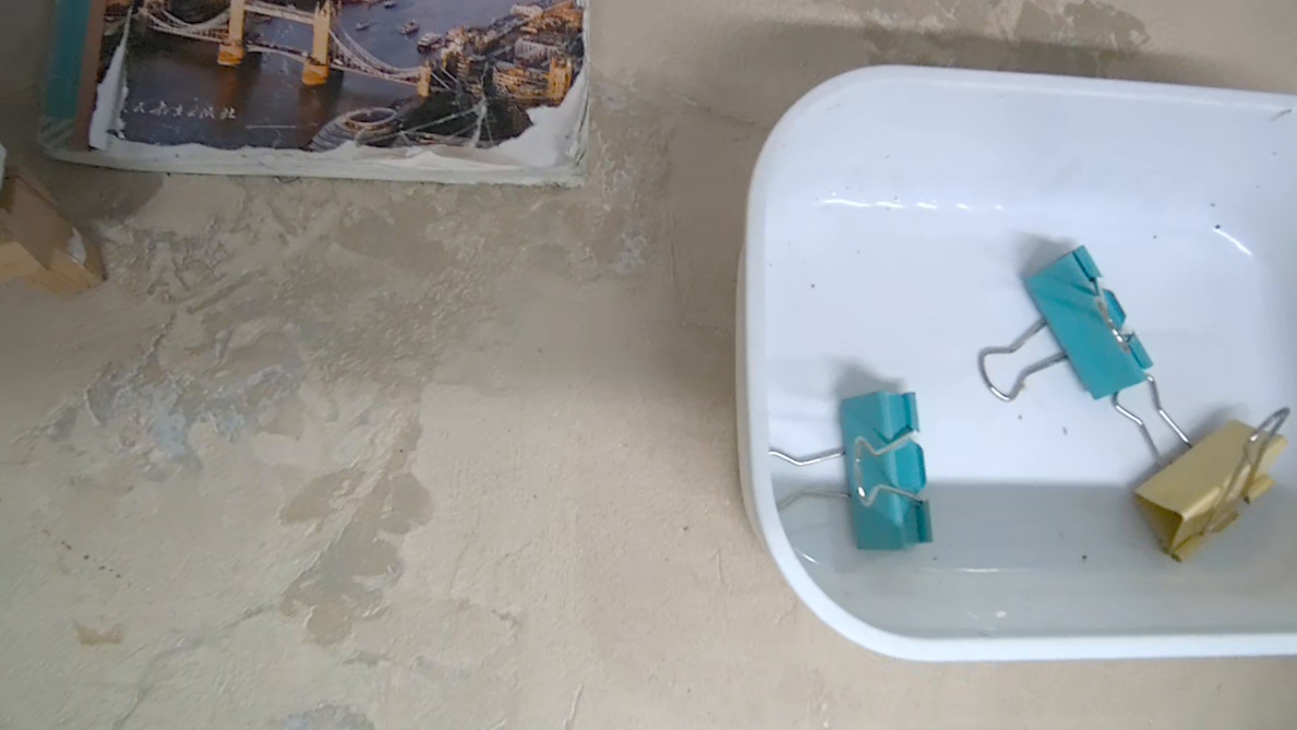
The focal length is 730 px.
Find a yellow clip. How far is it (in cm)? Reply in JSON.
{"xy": [1203, 489], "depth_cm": 26.1}
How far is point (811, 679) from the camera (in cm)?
25.5
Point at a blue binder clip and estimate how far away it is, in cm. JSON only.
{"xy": [890, 512], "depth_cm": 24.7}
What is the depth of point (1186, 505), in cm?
25.9
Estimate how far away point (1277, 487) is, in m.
0.281
